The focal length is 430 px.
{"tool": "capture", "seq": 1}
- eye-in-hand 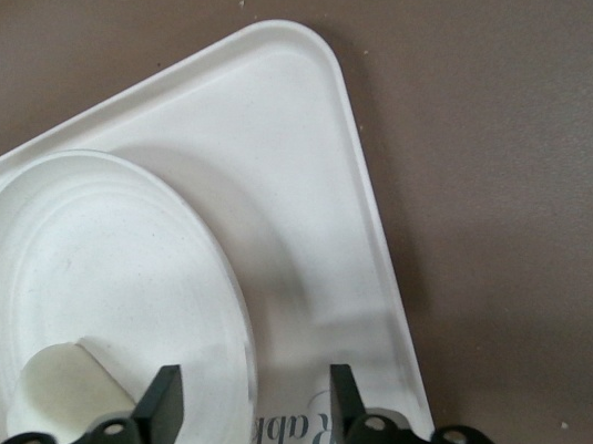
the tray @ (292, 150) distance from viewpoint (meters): 0.186
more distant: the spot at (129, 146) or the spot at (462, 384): spot at (129, 146)
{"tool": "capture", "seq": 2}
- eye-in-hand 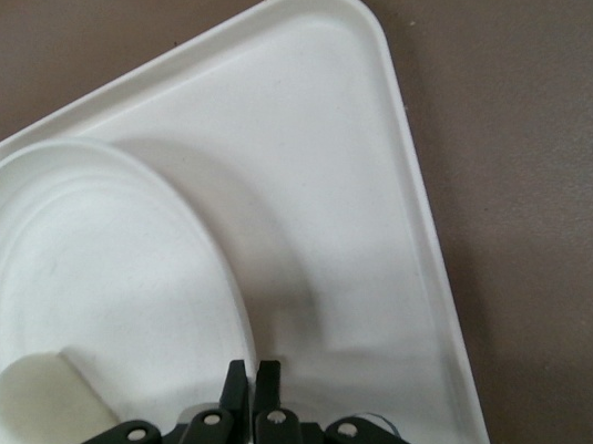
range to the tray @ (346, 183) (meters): 0.161
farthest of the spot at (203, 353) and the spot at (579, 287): spot at (203, 353)
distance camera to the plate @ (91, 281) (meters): 0.198
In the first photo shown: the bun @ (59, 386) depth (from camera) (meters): 0.203
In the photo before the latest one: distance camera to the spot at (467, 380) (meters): 0.165
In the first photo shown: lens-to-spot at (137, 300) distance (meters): 0.221
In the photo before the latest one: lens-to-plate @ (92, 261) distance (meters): 0.230
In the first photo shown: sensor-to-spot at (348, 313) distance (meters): 0.179
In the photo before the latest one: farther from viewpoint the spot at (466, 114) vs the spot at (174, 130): spot at (174, 130)
